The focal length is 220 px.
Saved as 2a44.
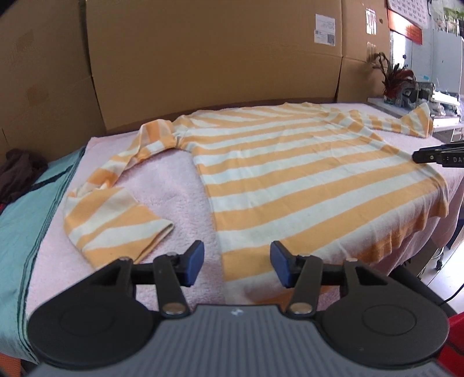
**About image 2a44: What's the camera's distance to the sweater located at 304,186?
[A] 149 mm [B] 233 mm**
[B]

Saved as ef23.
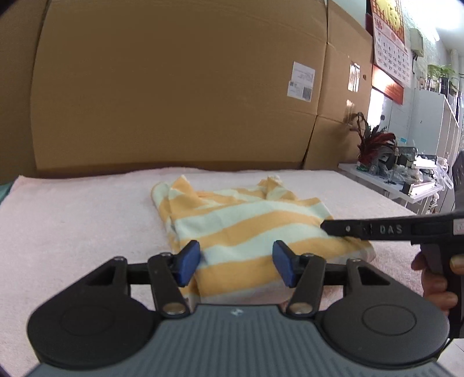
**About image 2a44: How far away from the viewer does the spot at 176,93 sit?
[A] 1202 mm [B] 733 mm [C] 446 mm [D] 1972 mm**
[C]

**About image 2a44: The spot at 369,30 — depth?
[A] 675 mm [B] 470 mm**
[B]

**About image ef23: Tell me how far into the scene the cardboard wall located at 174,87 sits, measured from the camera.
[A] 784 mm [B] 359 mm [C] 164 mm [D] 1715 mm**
[B]

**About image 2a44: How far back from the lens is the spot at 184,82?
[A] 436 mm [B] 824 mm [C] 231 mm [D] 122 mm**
[A]

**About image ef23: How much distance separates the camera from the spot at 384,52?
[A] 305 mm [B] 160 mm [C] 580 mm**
[C]

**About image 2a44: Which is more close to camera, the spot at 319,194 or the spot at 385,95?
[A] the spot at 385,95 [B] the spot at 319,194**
[B]

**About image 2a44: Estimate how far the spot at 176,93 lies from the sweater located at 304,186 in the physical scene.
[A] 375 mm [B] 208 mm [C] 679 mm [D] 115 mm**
[A]

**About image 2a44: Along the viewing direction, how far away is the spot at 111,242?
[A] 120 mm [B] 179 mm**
[B]

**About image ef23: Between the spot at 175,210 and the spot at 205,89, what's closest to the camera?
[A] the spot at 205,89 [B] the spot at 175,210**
[B]

